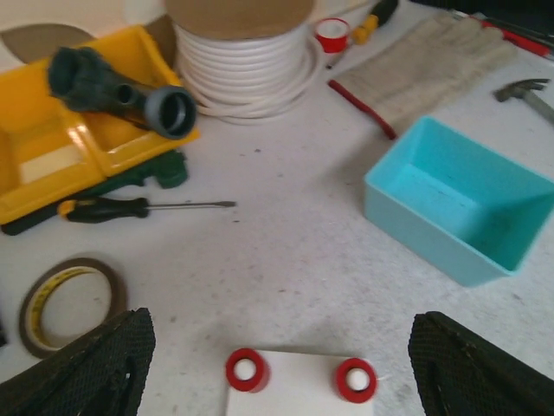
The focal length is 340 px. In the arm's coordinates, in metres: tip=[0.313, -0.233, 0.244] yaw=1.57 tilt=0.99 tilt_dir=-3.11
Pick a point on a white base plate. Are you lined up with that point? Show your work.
White base plate: at (299, 390)
Spot straight below the gripper: (299, 386)
Error right in the picture ≈ 0.000 m
Error up in the picture ≈ -0.003 m
Picture right, in the arm's axes = (cos(yaw), sin(yaw)) = (cos(1.57), sin(1.57)) = (0.001, 1.000)
Picture up, in the arm's axes = (-sin(yaw), cos(yaw)) = (-1.000, 0.001)
Move = error right × picture right + error up × picture up = 0.000 × (0.001, 1.000) + (-0.003) × (-1.000, 0.001) = (0.003, 0.000) m
Target = tip + move = (0.313, -0.233) + (0.003, 0.000) = (0.316, -0.233) m
Length of the move = √(0.003² + 0.000²) = 0.003 m
Lined up (within 0.02 m)? 0.003 < 0.02, so yes
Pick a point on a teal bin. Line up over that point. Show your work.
Teal bin: at (470, 210)
Spot straight below the gripper: (299, 386)
Error right in the picture ≈ 0.192 m
Error up in the picture ≈ 0.172 m
Picture right, in the arm's axes = (cos(yaw), sin(yaw)) = (cos(1.57), sin(1.57)) = (0.001, 1.000)
Picture up, in the arm's axes = (-sin(yaw), cos(yaw)) = (-1.000, 0.001)
Move = error right × picture right + error up × picture up = 0.192 × (0.001, 1.000) + 0.172 × (-1.000, 0.001) = (-0.172, 0.192) m
Target = tip + move = (0.313, -0.233) + (-0.172, 0.192) = (0.141, -0.041) m
Length of the move = √((-0.172)² + 0.192²) = 0.258 m
Lined up already (within 0.02 m)? 0.258 ≥ 0.02, so no
